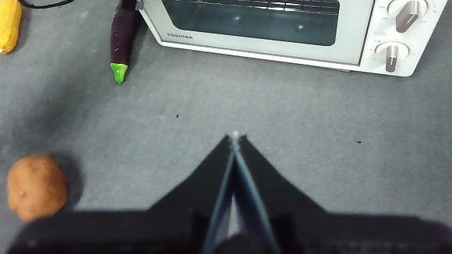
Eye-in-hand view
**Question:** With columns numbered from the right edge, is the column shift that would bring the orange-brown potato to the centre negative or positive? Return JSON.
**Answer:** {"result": "negative"}

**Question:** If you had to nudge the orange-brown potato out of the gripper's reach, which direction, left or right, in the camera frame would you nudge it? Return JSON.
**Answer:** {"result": "left"}

